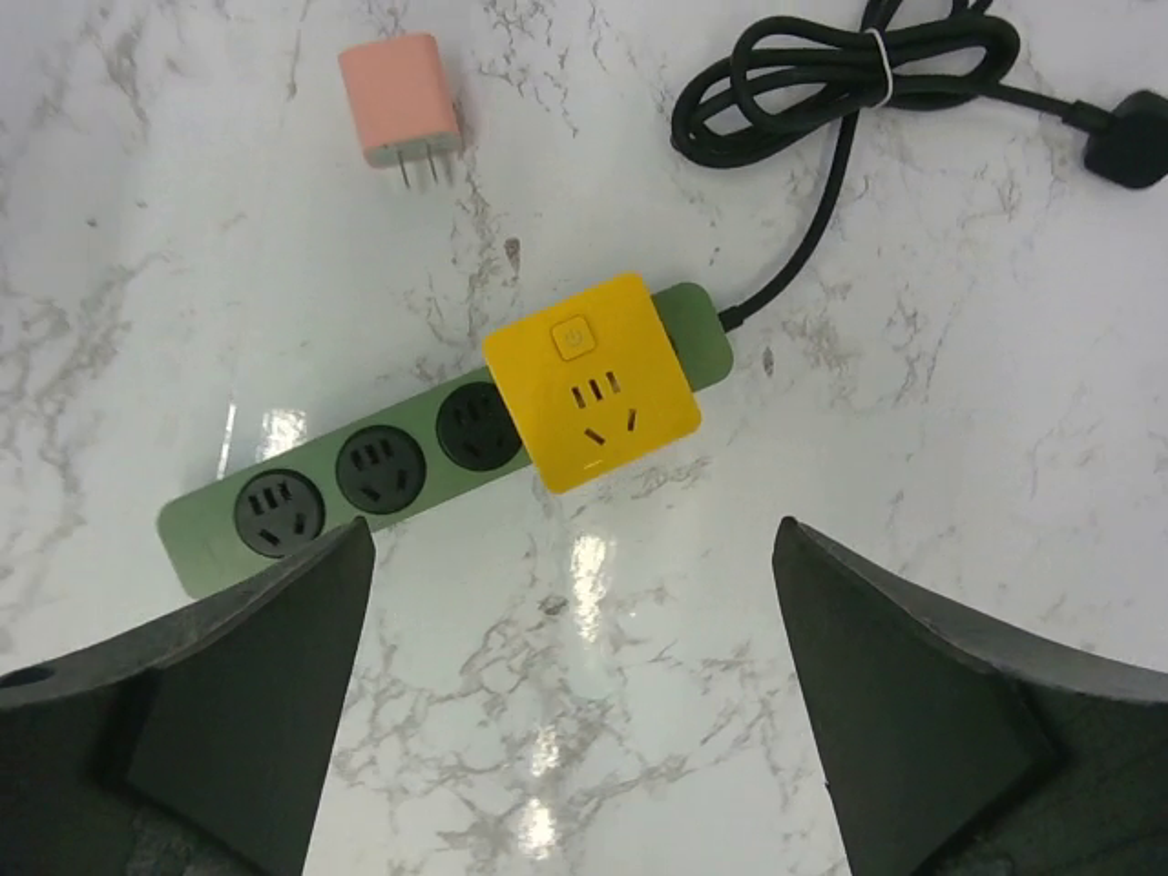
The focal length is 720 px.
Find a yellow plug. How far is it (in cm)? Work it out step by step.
Position in the image: (590, 378)
Endpoints: (513, 418), (670, 348)
Apparent span = √((670 − 513)² + (418 − 348)²) = 172 px
Physical span ≈ 5.8 cm
Distance from the camera = focal length × physical span / apparent span = 720 × 5.8 / 172 = 24.3 cm
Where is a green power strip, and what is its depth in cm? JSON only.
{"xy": [205, 546], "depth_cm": 28.9}
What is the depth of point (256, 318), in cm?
31.7
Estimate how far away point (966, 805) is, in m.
0.076
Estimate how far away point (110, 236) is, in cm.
31.1
